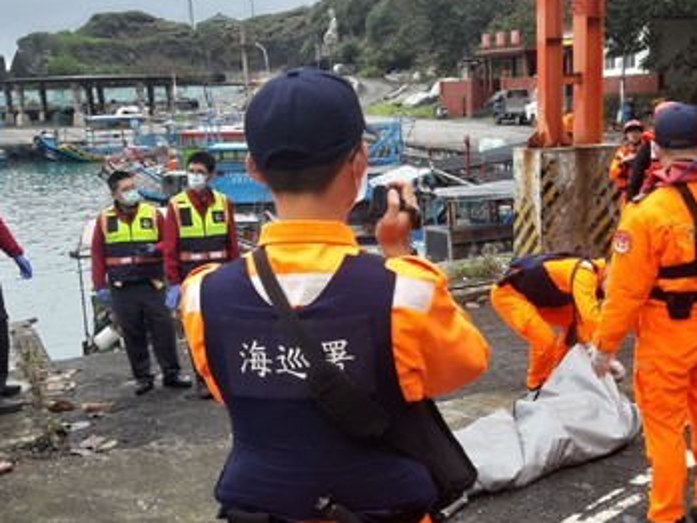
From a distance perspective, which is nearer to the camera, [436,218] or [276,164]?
[276,164]

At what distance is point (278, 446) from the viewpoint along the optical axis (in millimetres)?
1762

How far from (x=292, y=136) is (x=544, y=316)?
12.6 ft

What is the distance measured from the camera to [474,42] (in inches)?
2170

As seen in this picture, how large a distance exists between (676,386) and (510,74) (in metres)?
44.6

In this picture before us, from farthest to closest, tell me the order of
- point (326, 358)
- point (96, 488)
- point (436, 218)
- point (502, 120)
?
point (502, 120) → point (436, 218) → point (96, 488) → point (326, 358)

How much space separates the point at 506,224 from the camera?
1468 cm

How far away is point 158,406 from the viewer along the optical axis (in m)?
6.44

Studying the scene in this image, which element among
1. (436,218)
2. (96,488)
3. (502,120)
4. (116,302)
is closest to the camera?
(96,488)

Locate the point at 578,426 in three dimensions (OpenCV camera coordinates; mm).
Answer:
(1254, 900, 4603)

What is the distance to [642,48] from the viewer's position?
2877 cm

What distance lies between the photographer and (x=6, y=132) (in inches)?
2573

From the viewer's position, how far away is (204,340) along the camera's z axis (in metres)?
1.80

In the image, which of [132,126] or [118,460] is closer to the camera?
[118,460]

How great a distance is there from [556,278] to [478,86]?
44200 millimetres

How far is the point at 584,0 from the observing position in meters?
8.51

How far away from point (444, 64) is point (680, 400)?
55800 mm

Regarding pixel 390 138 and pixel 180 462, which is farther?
pixel 390 138

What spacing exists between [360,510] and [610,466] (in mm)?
3220

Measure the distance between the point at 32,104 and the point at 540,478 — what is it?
81893 mm

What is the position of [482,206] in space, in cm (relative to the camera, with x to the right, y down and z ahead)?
(244, -100, 1554)

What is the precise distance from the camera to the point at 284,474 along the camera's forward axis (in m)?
1.75

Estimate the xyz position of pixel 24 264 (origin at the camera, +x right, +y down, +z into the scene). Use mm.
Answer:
(-2446, 26, 6481)
